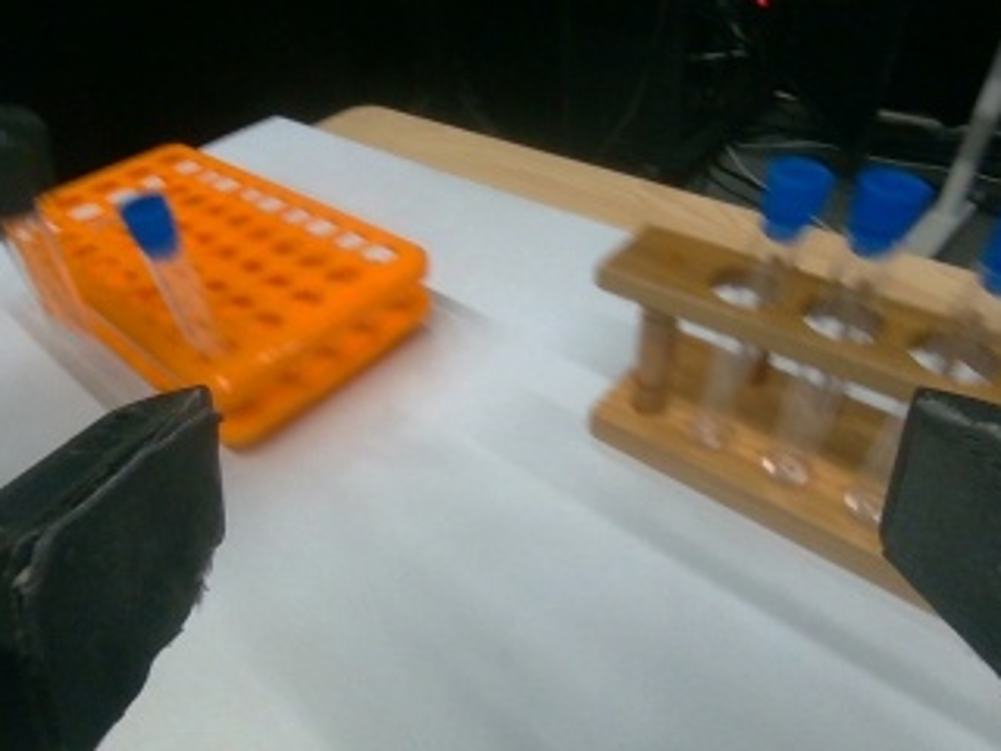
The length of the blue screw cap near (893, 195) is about 0.9 in.
